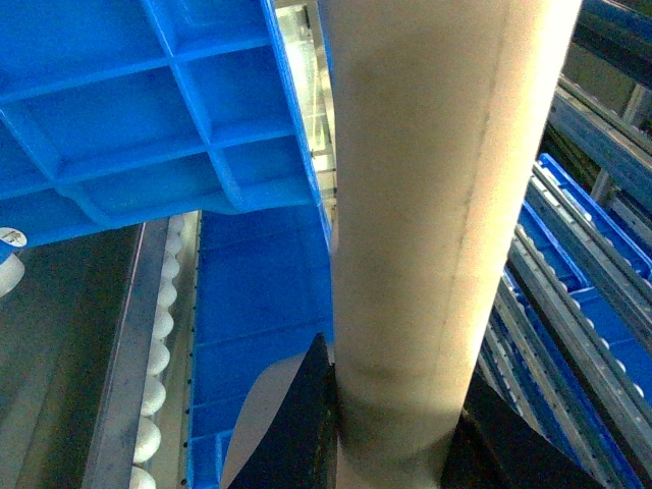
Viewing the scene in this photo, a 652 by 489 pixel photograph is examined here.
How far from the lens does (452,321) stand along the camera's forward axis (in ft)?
0.20

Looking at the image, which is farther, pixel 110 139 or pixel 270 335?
pixel 270 335

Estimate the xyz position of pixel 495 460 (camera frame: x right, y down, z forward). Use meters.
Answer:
(0.024, 0.032, 0.062)

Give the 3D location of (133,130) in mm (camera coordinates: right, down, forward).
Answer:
(-69, -42, 139)

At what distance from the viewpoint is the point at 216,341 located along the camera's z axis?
0.42m

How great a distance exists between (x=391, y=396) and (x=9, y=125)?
14.1 centimetres

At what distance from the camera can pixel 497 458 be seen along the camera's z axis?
6.2 cm

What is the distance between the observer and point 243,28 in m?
0.12

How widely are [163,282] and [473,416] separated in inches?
14.26

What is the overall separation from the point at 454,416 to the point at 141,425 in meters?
0.30

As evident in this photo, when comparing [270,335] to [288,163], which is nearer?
[288,163]

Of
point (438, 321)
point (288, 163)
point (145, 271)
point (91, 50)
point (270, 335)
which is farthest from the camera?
point (270, 335)

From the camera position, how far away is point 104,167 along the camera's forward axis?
14.0 cm

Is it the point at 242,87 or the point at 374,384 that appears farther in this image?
the point at 242,87

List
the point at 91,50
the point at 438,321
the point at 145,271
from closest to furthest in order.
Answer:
the point at 438,321 < the point at 91,50 < the point at 145,271

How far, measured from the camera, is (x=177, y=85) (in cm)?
12.5

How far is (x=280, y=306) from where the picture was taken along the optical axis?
1.443 feet

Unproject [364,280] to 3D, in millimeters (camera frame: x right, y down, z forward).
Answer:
(4, 4, 60)

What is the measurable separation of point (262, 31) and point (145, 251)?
0.23 meters

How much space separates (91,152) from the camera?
14.3 cm

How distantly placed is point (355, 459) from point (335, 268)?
42 mm

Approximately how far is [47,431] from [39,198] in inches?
5.85

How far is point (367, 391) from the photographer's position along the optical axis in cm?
7.1
